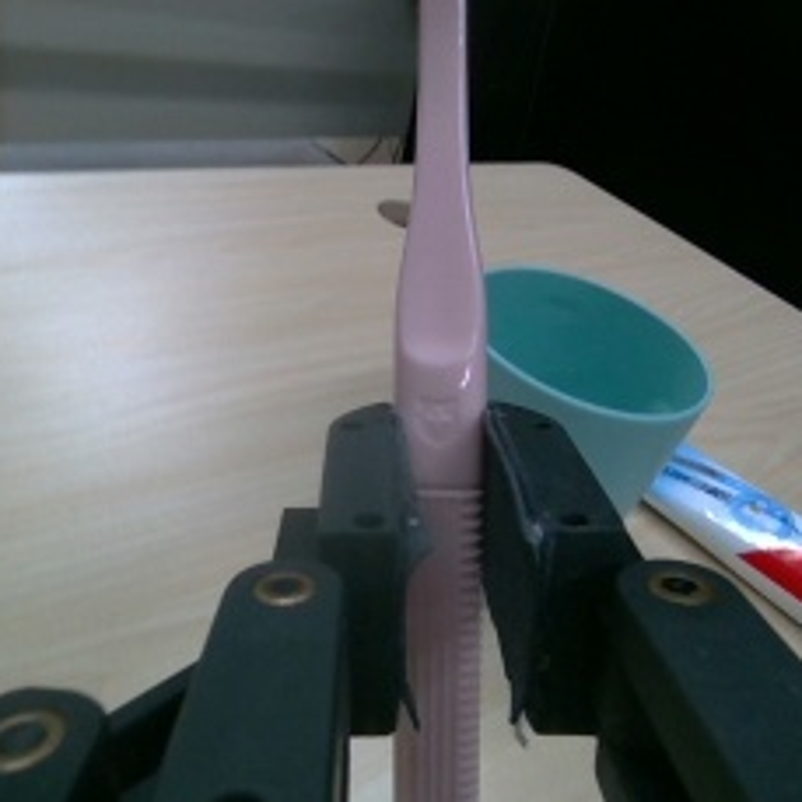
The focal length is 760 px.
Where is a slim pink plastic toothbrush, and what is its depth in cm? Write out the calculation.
Pixel: (443, 299)
Edges: (401, 420), (481, 420)
Apparent size = 481 - 401 = 80 px
Real size ≈ 1.0 cm
Depth = focal length × real size / apparent size = 760 × 1.0 / 80 = 9.5 cm
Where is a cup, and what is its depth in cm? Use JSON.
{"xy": [593, 358], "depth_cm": 28.7}
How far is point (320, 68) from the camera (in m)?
1.658
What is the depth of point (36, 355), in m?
0.330
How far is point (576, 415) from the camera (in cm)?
21.1
